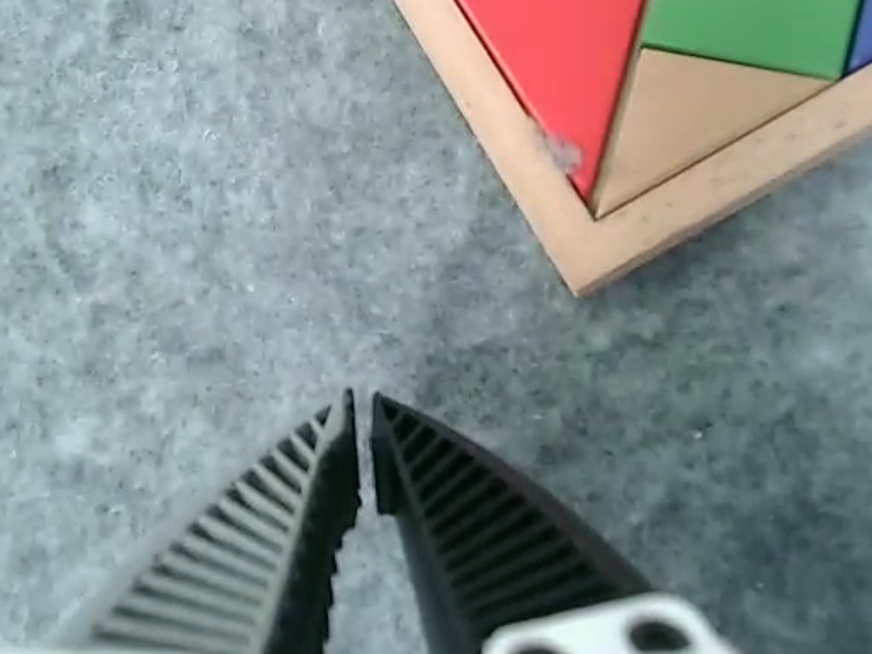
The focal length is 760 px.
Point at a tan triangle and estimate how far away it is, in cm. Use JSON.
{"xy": [687, 106], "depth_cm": 14.2}
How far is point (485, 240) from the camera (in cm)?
15.5
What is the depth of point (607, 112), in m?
0.145
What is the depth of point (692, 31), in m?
0.144
